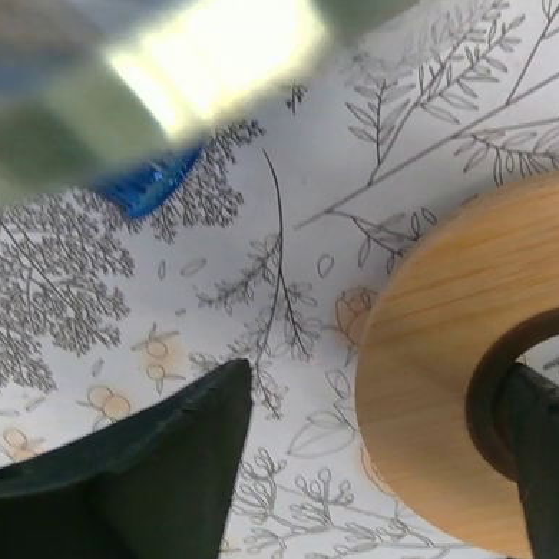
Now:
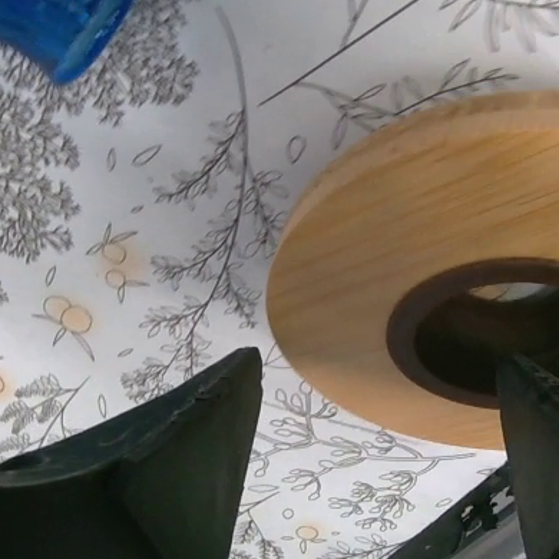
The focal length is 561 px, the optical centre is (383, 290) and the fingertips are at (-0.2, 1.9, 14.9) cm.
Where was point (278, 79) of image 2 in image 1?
[312, 208]
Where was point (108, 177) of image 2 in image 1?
[158, 284]
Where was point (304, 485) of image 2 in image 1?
out of view
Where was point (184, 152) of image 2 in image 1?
[226, 265]
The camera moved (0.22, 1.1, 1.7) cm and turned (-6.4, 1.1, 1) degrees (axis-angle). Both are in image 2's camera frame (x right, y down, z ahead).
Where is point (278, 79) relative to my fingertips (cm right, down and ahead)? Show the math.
Same point in image 1: (312, 208)
Lens distortion: small
Without the rotation = (312, 208) rotated by (6.4, -1.1, -1) degrees = (297, 144)
Parallax in y = 144 - 79 = 65 px
Pixels from centre = 144 - 290 = -146 px
Depth = (focal length * move down - pixels from centre * move ahead) / parallax = (561 * 1.1 - (-146) * 1.7) / 65 = (617.1 - (-248.2)) / 65 = 865.3 / 65 = 13.3 cm
Right of the camera = (x - centre x) * depth / focal length = (278 - 383) * 13.3 / 561 = -2.5 cm
Down from the camera = (y - centre y) * depth / focal length = (79 - 290) * 13.3 / 561 = -5.0 cm
Offset = (right, down, depth) - fingertips = (-2.5, -5.0, 13.3) - (-0.2, 1.9, 14.9) = (-2.3, -6.9, -1.6) cm
Would closing now pinch that exact spot? no
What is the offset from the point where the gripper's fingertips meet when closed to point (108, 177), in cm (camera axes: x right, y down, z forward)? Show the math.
Same point in image 1: (158, 284)
Lens distortion: small
Without the rotation = (158, 284) rotated by (6.4, -1.1, -1) degrees = (143, 225)
Parallax in y = 225 - 177 = 48 px
Pixels from centre = 225 - 290 = -65 px
Depth = (focal length * move down - pixels from centre * move ahead) / parallax = (561 * 1.1 - (-65) * 1.7) / 48 = (617.1 - (-110.5)) / 48 = 727.6 / 48 = 15.2 cm
Right of the camera = (x - centre x) * depth / focal length = (108 - 383) * 15.2 / 561 = -7.5 cm
Down from the camera = (y - centre y) * depth / focal length = (177 - 290) * 15.2 / 561 = -3.1 cm
Offset = (right, down, depth) - fingertips = (-7.5, -3.1, 15.2) - (-0.2, 1.9, 14.9) = (-7.3, -5.0, 0.3) cm
Would closing now pinch that exact spot? no
